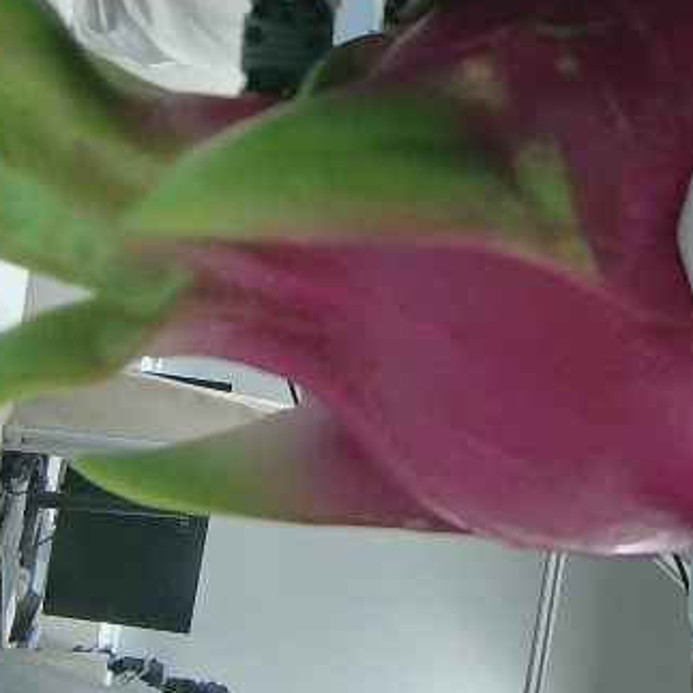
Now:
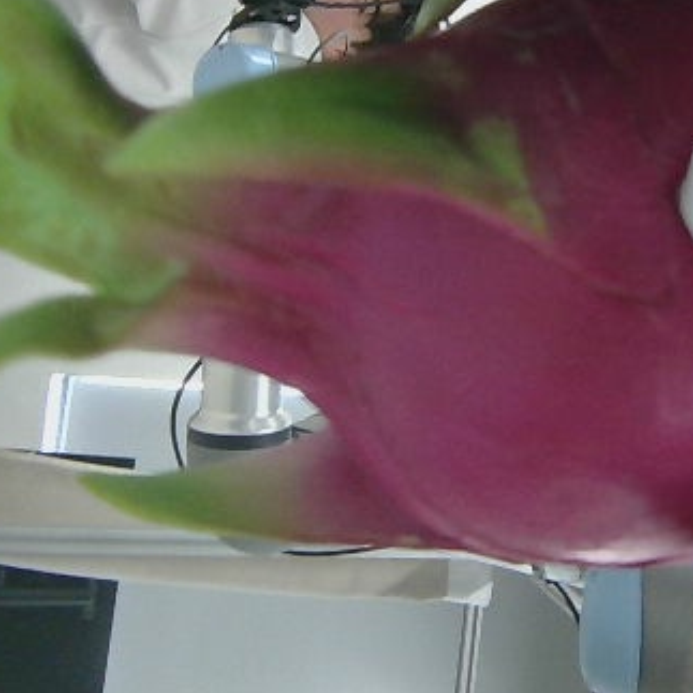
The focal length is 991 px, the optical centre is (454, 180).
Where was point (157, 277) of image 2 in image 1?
moved
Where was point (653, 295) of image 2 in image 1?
moved
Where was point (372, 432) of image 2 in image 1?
moved
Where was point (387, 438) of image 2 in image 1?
moved
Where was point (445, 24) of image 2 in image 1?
moved
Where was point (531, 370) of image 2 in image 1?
moved
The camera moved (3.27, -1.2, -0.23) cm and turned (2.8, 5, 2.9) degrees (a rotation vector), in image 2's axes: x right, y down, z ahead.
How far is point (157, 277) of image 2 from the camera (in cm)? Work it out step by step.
Same point in image 1: it moved, so can't triangulate
Depth by eye: about 13.2 cm
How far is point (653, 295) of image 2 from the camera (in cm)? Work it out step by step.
Same point in image 1: it moved, so can't triangulate
Depth by eye: about 11.1 cm
